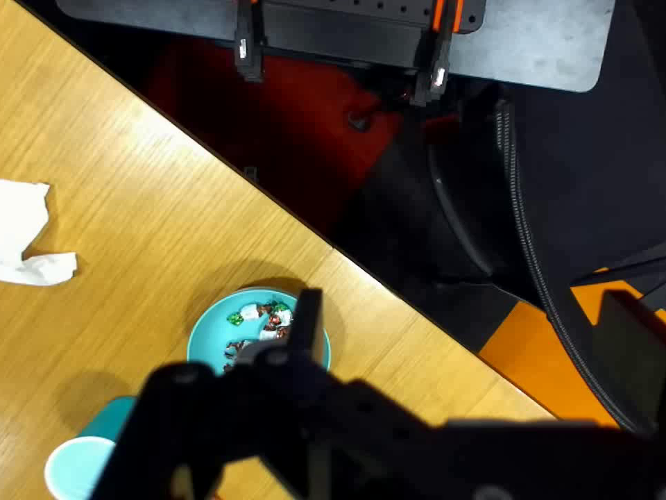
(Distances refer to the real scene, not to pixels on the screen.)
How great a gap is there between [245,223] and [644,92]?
0.74m

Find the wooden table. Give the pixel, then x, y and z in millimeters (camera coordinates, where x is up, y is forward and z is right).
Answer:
(137, 202), at (56, 614, -229)

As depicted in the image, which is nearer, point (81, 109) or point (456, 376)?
point (81, 109)

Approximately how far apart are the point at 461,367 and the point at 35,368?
0.56 m

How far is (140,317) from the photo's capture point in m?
0.66

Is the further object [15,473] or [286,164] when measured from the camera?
[286,164]

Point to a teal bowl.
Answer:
(210, 335)

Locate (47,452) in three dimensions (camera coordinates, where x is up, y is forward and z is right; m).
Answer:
(-0.267, 0.696, -0.375)

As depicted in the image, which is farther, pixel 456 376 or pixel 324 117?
pixel 324 117

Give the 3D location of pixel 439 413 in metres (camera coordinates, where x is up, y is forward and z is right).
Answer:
(-0.238, 0.733, 0.156)

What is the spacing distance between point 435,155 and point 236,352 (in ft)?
1.93

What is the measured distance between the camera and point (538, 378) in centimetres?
161.3

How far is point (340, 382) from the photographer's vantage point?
99mm

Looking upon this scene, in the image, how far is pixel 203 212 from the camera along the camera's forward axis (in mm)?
622

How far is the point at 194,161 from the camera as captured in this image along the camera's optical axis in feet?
1.98

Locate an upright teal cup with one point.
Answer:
(108,418)

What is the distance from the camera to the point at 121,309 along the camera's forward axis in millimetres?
651

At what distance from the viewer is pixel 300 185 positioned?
1.42 m

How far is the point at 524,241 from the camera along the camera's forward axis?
20.88 inches

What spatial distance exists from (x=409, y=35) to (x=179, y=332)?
467 millimetres
